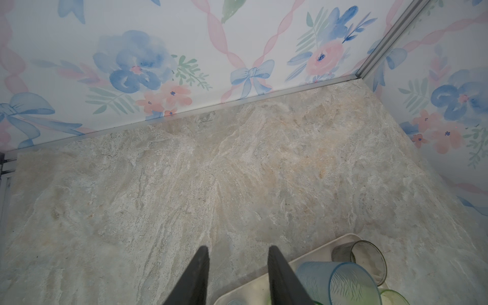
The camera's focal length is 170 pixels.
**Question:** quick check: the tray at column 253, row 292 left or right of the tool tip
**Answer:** Right.

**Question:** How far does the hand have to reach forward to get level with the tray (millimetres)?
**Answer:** 133 mm.

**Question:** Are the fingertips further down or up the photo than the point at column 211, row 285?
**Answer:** Up.

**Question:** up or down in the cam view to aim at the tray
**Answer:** Down.

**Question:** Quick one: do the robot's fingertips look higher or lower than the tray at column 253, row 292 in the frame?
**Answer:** Higher.

